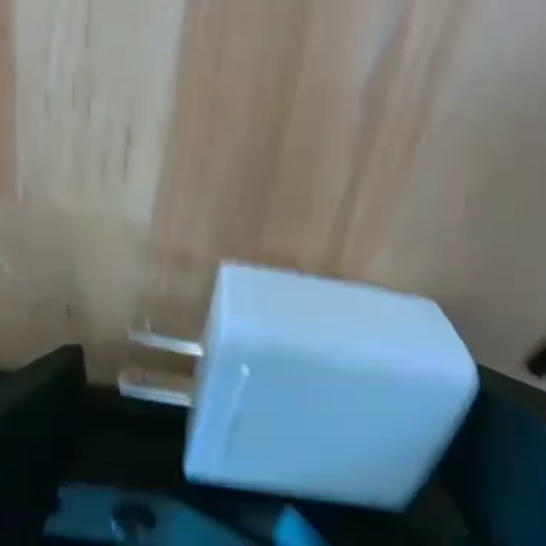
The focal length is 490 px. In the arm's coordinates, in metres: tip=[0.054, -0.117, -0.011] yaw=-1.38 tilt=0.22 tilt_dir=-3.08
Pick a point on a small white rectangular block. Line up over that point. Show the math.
Small white rectangular block: pixel (338, 373)
Where the gripper would land: (248, 363)
Error right in the picture ≈ 0.012 m
Error up in the picture ≈ 0.020 m (measured in the arm's xy plane; from this camera angle, the point appears below the landing spot)
Picture right, in the arm's axes = (cos(yaw), sin(yaw)) = (cos(-1.38), sin(-1.38)) = (0.190, -0.982)
Picture up, in the arm's axes = (-sin(yaw), cos(yaw)) = (0.982, 0.190)
Move = error right × picture right + error up × picture up = 0.012 × (0.190, -0.982) + 0.020 × (0.982, 0.190) = (0.022, -0.008) m
New position = tip + move = (0.054, -0.117) + (0.022, -0.008) = (0.076, -0.125) m
Distance to move = √(0.022² + (-0.008)²) = 0.023 m
Lined up before moving (within 0.02 m)? 0.023 ≥ 0.02, so no
